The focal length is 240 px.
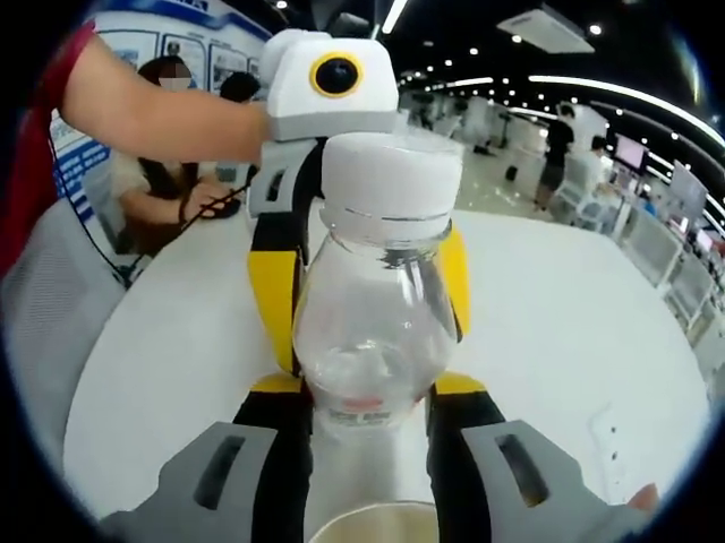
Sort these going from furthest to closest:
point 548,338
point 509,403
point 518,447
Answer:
point 548,338 > point 509,403 > point 518,447

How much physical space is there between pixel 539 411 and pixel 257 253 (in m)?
0.250

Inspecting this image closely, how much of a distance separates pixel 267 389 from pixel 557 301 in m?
0.359

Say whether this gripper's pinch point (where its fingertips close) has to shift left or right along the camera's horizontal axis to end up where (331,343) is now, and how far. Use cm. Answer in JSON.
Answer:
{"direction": "left", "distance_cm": 2.2}

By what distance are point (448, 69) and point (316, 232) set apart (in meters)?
5.253

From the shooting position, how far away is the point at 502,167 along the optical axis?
13.165 ft

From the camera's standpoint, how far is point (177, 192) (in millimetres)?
540

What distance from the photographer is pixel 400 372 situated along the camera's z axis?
6.9 cm

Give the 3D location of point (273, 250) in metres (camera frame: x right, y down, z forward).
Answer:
(-0.041, -0.007, 0.100)

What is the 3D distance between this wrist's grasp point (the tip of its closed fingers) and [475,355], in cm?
12.0

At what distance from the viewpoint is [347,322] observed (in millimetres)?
66

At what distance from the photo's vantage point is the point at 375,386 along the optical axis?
0.225 feet

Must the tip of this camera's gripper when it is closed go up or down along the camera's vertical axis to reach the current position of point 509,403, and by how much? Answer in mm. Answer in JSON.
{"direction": "down", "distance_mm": 63}

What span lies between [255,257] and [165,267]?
0.305 meters

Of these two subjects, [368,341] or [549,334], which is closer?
[368,341]

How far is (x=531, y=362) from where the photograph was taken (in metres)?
0.189

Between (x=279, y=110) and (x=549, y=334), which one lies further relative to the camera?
(x=549, y=334)

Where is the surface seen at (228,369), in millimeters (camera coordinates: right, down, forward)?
(-122, 90, 171)

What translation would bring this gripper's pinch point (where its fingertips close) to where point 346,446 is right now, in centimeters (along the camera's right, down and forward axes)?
(-2.6, 7.1, 0.6)

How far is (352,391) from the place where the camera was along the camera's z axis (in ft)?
0.226

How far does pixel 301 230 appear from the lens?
0.111 metres

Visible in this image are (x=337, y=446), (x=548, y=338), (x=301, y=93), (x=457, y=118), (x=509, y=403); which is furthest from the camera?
(x=457, y=118)

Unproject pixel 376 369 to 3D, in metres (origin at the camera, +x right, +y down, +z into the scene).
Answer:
(0.003, 0.031, 0.067)

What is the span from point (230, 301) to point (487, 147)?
5.199m

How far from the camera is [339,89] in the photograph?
101 mm

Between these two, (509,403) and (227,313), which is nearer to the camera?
(509,403)

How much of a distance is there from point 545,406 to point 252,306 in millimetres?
312
